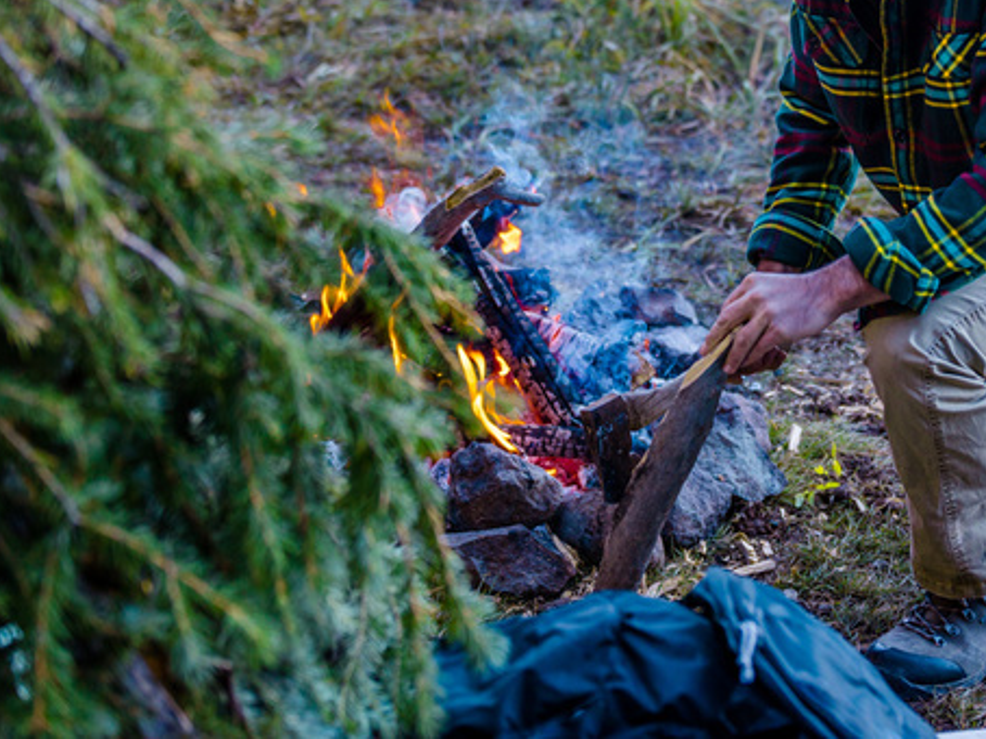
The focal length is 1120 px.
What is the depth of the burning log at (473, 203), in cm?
289.8
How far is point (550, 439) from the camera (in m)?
2.979
